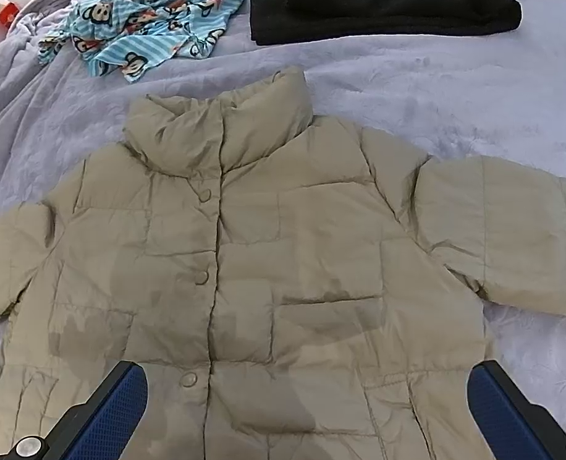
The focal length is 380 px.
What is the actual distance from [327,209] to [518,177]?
211 mm

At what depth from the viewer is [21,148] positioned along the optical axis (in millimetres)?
586

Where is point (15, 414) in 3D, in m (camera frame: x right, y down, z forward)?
(-0.299, 0.192, 0.305)

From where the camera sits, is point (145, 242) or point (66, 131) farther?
point (66, 131)

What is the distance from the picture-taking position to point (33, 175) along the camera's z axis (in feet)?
1.749

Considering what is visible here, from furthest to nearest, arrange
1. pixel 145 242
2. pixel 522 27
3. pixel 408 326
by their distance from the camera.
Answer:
pixel 522 27 → pixel 145 242 → pixel 408 326

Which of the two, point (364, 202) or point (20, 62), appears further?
point (20, 62)

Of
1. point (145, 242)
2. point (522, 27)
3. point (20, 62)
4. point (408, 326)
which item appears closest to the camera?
point (408, 326)

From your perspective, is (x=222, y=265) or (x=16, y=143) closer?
(x=222, y=265)

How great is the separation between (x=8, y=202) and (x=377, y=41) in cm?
64.8

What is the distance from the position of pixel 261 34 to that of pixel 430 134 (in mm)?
329

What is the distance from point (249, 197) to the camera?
38.1 cm

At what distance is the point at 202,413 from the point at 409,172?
0.298 metres

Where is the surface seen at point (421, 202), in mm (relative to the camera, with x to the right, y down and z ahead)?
(132, -28, 349)

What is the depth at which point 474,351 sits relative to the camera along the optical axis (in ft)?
0.927

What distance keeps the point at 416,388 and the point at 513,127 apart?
357 mm

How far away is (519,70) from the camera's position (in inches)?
18.73

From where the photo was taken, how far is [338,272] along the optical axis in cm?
33.0

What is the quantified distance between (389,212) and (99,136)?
1.446 ft

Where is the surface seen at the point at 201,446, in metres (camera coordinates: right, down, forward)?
(-0.070, 0.176, 0.273)

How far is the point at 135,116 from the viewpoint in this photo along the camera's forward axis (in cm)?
45.5

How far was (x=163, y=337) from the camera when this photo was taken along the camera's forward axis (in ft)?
1.099

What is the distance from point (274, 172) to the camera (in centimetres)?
39.1
